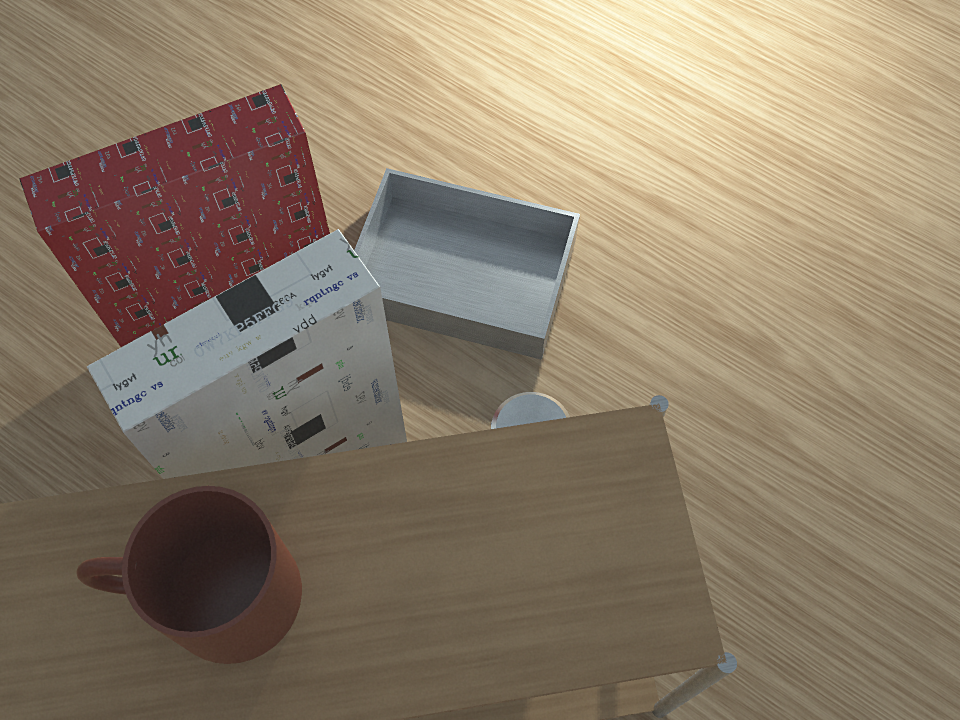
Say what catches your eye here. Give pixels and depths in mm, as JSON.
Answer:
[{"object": "box", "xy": [262, 370], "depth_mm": 656}, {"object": "mug", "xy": [206, 575], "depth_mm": 626}]

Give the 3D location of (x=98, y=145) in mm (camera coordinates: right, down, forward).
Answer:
(-405, -228, 1074)

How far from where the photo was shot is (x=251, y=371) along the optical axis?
0.649 metres

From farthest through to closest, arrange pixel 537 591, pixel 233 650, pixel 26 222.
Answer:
pixel 26 222 > pixel 537 591 > pixel 233 650

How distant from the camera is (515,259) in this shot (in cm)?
101.3

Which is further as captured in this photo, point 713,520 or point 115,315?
point 713,520

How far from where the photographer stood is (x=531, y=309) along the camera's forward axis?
988mm

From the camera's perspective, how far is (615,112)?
1.095 metres

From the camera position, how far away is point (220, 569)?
2.058ft

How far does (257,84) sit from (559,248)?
0.386m

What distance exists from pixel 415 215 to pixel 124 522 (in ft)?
1.611

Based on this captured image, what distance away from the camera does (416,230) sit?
102.7 centimetres

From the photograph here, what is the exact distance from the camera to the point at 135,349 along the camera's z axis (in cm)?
63.9

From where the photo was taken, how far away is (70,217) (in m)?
0.721

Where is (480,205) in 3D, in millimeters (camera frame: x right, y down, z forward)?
(1, -154, 1013)

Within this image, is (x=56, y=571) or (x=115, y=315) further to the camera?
(x=115, y=315)

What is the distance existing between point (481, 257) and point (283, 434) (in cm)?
33.9

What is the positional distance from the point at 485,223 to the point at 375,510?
17.91 inches
